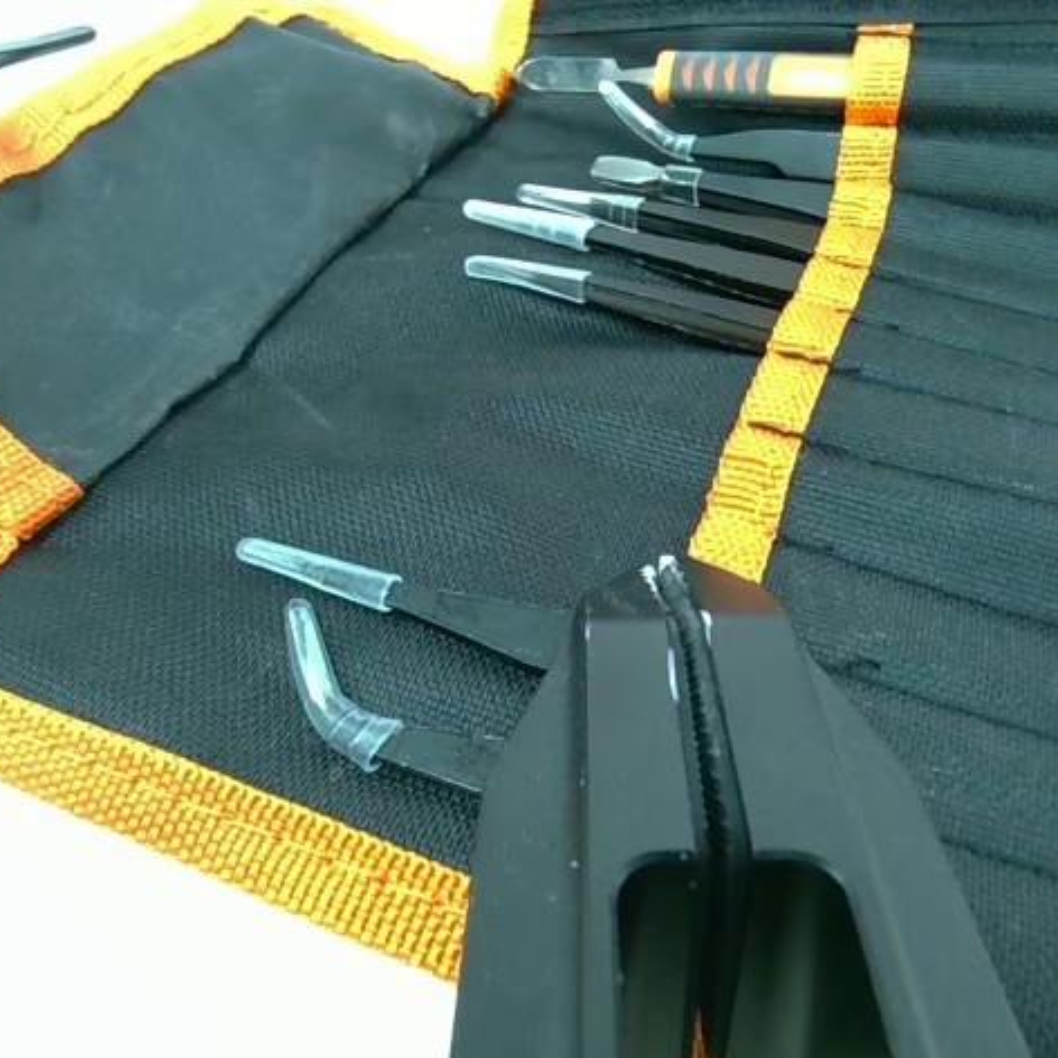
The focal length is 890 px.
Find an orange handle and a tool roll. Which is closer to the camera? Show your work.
Orange handle: pixel (747, 79), depth ≈ 17.0 cm
Tool roll: pixel (169, 312), depth ≈ 14.8 cm
Comparison: 14.8 < 17.0
Closer to the camera: tool roll
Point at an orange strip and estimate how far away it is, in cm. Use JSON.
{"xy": [738, 527], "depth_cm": 12.0}
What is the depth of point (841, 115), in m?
0.166
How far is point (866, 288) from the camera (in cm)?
14.8
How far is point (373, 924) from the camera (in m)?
0.093
